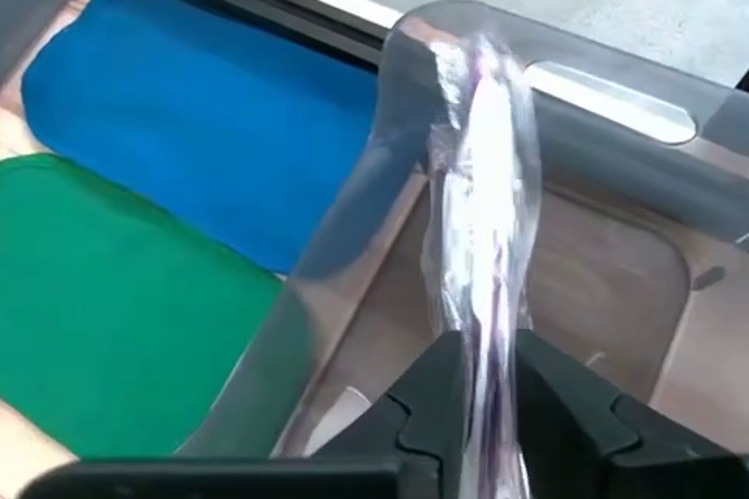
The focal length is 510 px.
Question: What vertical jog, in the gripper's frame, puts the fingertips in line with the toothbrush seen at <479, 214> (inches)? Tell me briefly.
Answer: Roughly 1.0in up.

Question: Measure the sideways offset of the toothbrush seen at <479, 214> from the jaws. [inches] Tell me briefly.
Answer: Approximately 0.1in to the left.

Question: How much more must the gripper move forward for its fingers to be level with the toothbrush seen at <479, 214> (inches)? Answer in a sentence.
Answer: The toothbrush seen at <479, 214> is 0.5in ahead.

